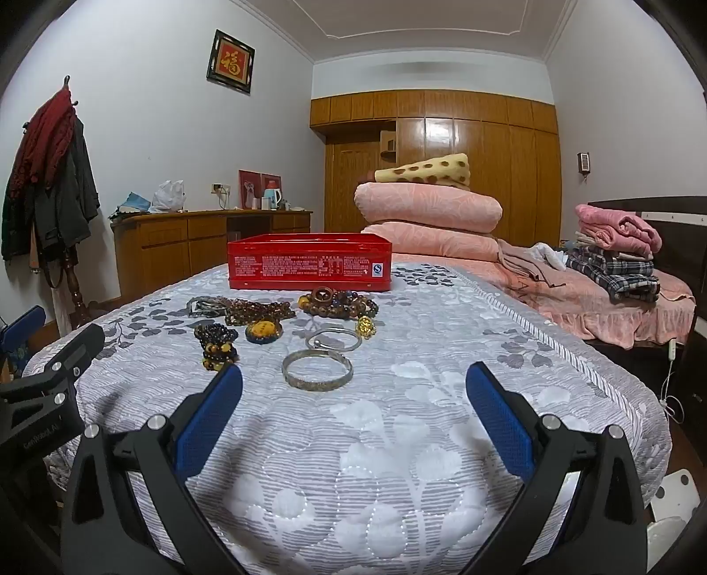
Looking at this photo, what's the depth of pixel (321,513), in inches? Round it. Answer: 3in
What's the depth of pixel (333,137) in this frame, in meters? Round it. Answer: 3.90m
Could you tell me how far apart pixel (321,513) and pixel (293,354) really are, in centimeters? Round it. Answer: 13cm
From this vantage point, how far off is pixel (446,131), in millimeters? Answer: 2943mm
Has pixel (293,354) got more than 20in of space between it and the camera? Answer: nope
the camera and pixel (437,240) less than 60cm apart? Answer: nope
